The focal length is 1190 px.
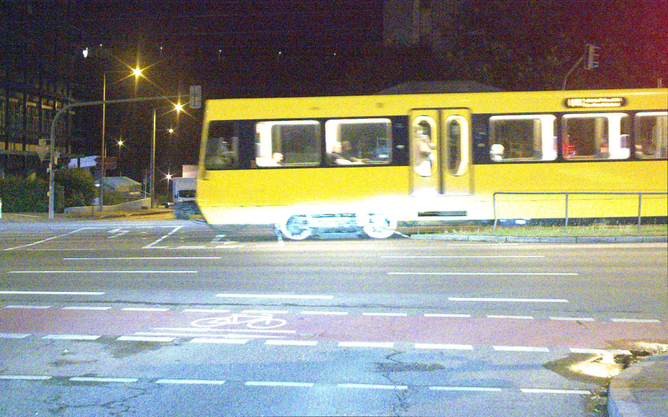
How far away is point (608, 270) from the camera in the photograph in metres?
19.8

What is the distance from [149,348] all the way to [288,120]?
17.7 metres

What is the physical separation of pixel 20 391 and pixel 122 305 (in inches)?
235

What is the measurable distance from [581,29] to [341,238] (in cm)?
3274

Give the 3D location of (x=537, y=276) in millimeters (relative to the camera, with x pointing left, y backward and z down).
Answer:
(-3239, -18771, 1132)

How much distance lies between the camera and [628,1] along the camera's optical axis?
5488 cm

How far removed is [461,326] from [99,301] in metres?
4.92

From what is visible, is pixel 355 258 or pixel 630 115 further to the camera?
pixel 630 115

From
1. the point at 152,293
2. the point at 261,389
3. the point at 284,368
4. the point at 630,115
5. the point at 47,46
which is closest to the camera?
the point at 261,389

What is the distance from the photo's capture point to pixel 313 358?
10493 millimetres

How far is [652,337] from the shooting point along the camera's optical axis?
40.2 ft

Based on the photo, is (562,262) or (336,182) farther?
(336,182)

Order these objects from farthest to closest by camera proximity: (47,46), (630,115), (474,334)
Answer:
(47,46)
(630,115)
(474,334)

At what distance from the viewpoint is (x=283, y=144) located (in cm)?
2830

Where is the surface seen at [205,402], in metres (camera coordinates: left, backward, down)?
(0.89, -8.36, 1.38)

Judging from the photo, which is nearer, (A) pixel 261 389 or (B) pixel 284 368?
(A) pixel 261 389

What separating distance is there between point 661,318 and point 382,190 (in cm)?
1443

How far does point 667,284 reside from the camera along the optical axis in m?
17.8

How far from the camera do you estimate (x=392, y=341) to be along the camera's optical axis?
464 inches

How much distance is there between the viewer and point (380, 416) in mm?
7906

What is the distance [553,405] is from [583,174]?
19.9m

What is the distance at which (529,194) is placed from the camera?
27.9 meters

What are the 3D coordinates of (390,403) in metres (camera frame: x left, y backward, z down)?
(-0.41, -8.45, 1.41)
